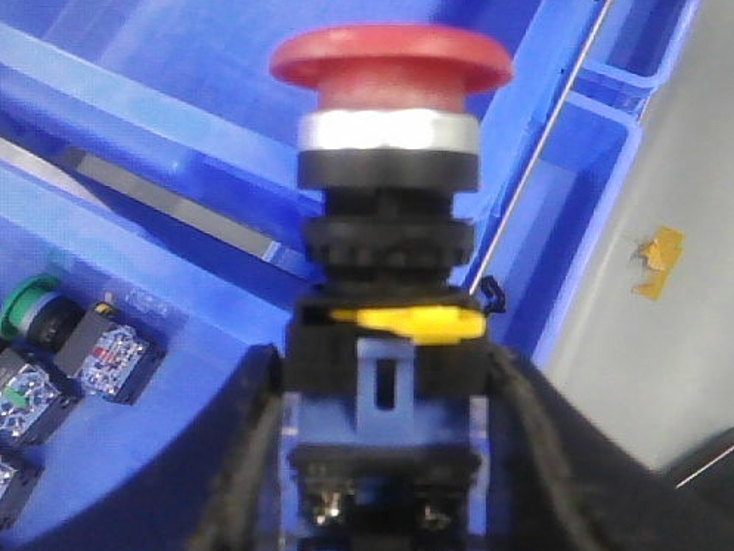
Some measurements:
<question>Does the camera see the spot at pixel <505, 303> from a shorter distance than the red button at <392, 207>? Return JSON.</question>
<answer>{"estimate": false}</answer>
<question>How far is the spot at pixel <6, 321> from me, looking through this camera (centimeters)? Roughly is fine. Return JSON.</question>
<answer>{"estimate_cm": 38}</answer>
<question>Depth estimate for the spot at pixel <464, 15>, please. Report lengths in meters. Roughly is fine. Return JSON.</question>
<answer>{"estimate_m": 0.45}</answer>
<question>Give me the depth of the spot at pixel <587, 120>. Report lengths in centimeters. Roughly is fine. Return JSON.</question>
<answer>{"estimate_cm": 90}</answer>
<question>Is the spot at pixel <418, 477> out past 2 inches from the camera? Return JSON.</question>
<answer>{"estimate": true}</answer>
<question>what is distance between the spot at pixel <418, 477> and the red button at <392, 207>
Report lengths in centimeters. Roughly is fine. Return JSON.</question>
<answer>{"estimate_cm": 4}</answer>
